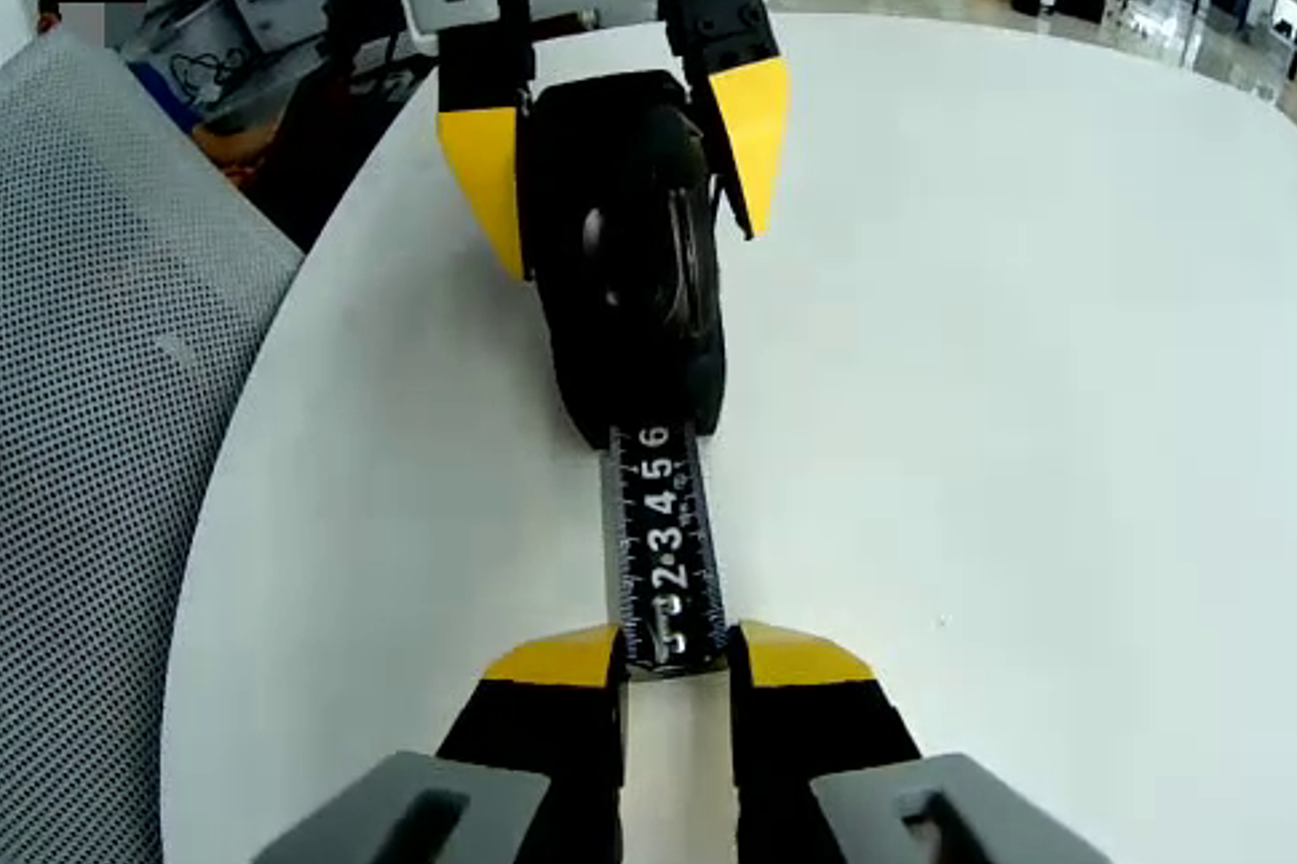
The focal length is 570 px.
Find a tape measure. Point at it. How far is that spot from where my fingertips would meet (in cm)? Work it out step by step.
Where the fingertips would meet: at (677, 622), depth ≈ 12.5 cm
Tape measure: at (656, 496), depth ≈ 13.3 cm
Ahead = object depth - fingertip depth = 13.3 - 12.5 = 0.8 cm
Right of the fingertips ≈ -0.5 cm
Down from the fingertips ≈ -3.0 cm
Total distance = sqrt(ahead^2 + right^2 + down^2) = sqrt(0.8^2 + (-0.5)^2 + (-3.0)^2) = 3.1 cm
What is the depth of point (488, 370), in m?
0.19
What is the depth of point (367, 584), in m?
0.14
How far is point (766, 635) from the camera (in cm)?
10.0
